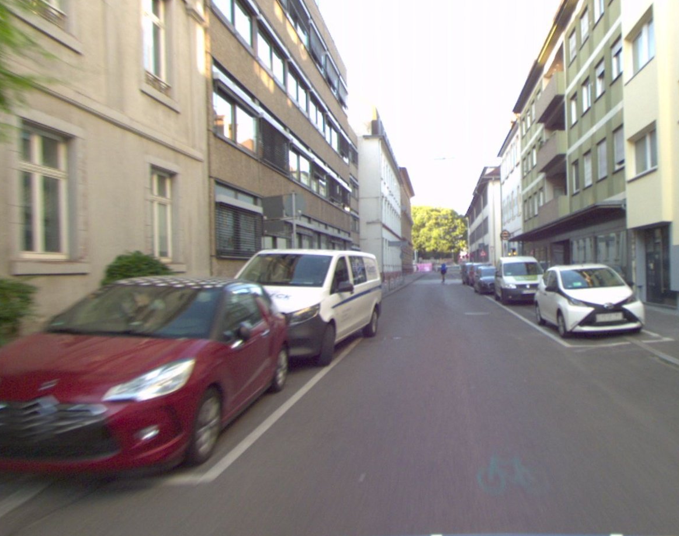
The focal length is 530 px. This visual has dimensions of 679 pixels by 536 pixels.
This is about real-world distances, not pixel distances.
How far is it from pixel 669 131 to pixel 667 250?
10.2ft

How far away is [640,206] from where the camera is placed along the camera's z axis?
13514mm

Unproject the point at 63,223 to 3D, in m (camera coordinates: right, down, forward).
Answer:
(-4.00, -0.67, 8.98)

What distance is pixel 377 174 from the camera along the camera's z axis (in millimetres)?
51210

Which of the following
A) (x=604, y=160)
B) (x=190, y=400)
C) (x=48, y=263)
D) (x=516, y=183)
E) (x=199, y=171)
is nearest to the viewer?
(x=190, y=400)

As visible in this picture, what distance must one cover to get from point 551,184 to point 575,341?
19819 millimetres

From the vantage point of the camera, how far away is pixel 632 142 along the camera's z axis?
14276mm

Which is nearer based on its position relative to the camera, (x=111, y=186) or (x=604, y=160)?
(x=111, y=186)

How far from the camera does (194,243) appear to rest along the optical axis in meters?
12.8

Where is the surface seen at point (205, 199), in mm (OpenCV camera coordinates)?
(-2964, -1613, 13351)

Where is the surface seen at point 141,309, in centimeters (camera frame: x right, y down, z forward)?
(-177, 39, 543)

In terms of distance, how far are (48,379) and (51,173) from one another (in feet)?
18.1

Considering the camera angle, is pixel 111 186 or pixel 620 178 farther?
pixel 620 178

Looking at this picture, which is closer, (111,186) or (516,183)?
(111,186)

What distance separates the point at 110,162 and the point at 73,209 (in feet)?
4.24

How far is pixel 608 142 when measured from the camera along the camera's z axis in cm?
1708

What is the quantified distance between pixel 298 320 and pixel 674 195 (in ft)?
32.5

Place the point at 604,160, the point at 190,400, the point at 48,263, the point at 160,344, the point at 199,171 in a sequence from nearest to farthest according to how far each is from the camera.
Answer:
the point at 190,400 → the point at 160,344 → the point at 48,263 → the point at 199,171 → the point at 604,160

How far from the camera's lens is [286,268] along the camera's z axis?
37.9 feet

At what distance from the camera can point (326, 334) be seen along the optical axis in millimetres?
8608

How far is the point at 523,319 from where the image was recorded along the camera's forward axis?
14.3m

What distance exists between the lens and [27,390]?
4.18 m

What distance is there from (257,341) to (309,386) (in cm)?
196
